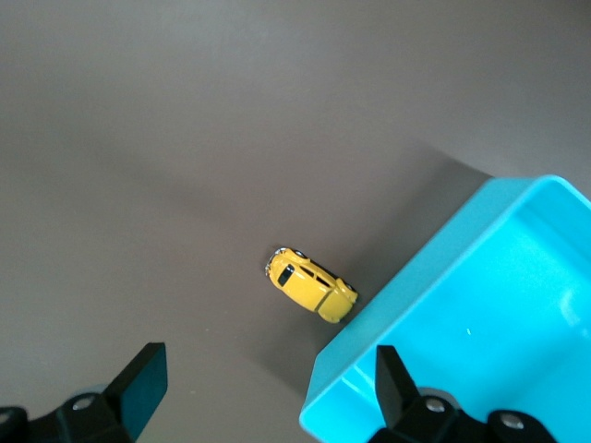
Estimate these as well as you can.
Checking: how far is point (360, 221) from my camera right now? 15.9 inches
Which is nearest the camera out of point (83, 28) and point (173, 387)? point (83, 28)
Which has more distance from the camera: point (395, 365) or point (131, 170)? point (131, 170)
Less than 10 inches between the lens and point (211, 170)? no
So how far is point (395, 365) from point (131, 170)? 15.0 inches
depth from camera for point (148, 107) 15.5 inches
